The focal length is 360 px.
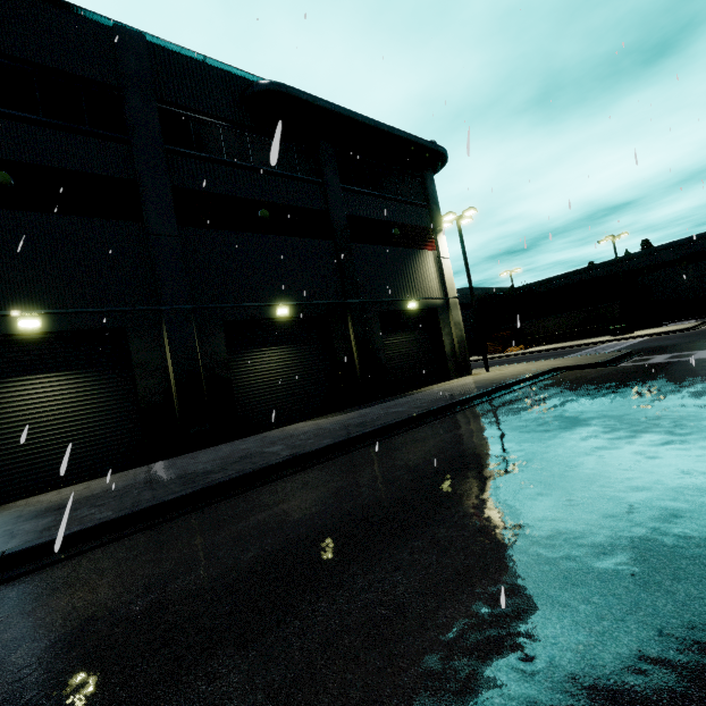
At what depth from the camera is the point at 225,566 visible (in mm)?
4344

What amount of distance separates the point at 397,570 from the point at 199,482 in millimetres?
5463

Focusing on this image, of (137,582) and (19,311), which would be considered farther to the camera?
(19,311)

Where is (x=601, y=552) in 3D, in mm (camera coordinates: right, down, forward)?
(2279, 1832, 3353)

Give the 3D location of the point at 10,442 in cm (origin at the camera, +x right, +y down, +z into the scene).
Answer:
(-923, 241, 970)

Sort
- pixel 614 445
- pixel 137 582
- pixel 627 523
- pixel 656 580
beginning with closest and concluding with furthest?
pixel 656 580
pixel 627 523
pixel 137 582
pixel 614 445

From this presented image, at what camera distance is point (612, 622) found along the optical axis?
2.55 m

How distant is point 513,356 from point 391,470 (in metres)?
36.4

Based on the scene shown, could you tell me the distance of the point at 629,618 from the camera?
8.42ft

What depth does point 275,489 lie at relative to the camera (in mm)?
7078

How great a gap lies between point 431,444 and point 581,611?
5.69 meters

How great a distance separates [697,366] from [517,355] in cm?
2855

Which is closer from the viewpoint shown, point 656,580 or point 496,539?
point 656,580

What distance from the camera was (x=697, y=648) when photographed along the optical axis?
2.25 meters

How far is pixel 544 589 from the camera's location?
2997 mm

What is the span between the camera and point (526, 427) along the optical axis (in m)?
8.38

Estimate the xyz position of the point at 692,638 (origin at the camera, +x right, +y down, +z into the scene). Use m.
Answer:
(2.16, 1.81, 2.32)

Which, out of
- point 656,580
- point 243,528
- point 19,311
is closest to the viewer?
point 656,580

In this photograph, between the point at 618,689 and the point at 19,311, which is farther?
the point at 19,311

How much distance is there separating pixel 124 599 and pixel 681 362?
1801 centimetres

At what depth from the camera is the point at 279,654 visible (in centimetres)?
280

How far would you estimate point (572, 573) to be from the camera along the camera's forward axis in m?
3.13

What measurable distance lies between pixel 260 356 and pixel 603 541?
41.8 ft
